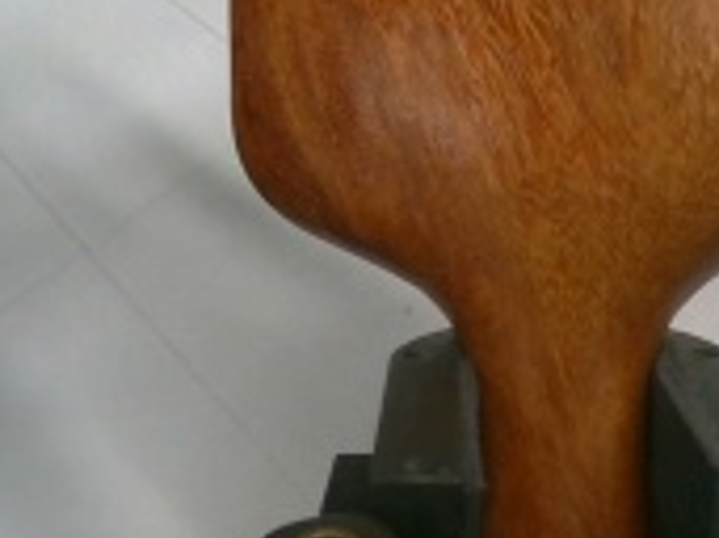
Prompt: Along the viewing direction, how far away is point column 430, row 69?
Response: Depth: 8.5 centimeters.

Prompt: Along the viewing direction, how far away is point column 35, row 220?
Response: Depth: 33.8 centimeters.

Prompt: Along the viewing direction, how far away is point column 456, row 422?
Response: Depth: 8.0 centimeters.

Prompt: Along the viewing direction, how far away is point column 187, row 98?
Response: Depth: 36.0 centimeters.

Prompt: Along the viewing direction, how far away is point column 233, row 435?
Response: Depth: 25.9 centimeters.

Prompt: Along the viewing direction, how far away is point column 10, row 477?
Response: Depth: 27.1 centimeters.

